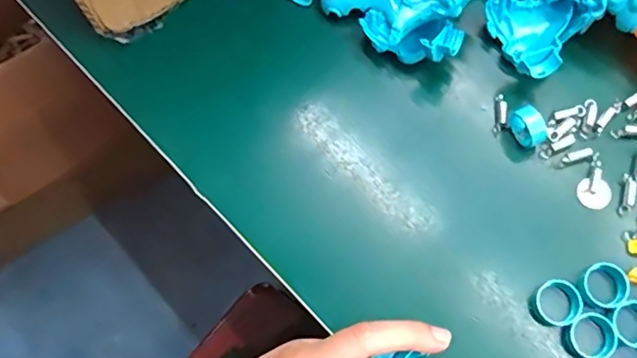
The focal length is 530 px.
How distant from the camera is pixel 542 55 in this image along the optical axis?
325 millimetres

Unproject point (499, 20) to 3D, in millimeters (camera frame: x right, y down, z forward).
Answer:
(125, -108, 352)

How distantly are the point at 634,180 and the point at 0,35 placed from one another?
125.3 cm

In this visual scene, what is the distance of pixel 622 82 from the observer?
1.171ft

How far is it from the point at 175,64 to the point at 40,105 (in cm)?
44.2

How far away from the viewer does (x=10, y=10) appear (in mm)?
1163

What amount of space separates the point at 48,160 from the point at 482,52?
0.710 metres

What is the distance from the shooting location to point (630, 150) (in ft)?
1.053

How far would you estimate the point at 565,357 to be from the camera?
288 millimetres

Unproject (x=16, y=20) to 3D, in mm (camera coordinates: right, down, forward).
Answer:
(-610, -326, 1177)

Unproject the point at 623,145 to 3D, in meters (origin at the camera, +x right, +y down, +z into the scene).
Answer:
(0.198, -0.022, 0.323)

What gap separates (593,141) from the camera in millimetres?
328

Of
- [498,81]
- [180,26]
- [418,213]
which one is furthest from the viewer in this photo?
[180,26]

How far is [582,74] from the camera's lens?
0.359 m

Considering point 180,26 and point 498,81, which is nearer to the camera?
point 498,81

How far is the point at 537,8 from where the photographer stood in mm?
347

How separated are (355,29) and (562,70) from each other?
0.148 metres

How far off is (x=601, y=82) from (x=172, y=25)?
0.311m

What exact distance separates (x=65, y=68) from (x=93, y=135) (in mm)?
138

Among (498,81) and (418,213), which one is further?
(498,81)

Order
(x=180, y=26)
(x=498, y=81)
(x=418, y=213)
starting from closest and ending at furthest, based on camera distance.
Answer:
(x=418, y=213) < (x=498, y=81) < (x=180, y=26)

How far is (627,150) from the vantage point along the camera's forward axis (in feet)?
1.053
